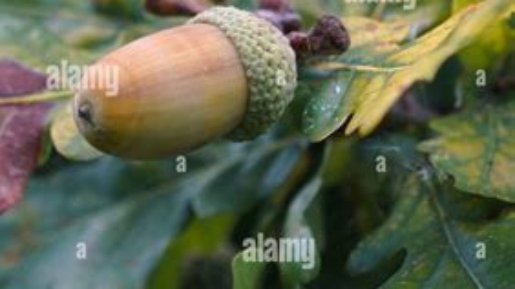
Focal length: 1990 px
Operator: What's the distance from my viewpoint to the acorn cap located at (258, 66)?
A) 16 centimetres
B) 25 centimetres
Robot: B) 25 centimetres
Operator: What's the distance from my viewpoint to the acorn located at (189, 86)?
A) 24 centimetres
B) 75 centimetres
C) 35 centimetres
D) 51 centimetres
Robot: A) 24 centimetres
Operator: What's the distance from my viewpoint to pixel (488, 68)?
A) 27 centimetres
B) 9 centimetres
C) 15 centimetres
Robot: A) 27 centimetres
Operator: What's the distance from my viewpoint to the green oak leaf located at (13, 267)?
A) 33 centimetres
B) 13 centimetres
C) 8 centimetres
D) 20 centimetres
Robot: A) 33 centimetres
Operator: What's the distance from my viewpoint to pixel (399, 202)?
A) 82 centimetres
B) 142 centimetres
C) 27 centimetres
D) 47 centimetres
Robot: C) 27 centimetres
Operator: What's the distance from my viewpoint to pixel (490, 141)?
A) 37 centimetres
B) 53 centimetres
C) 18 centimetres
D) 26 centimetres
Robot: D) 26 centimetres
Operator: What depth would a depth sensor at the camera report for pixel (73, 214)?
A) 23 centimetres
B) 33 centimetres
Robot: B) 33 centimetres
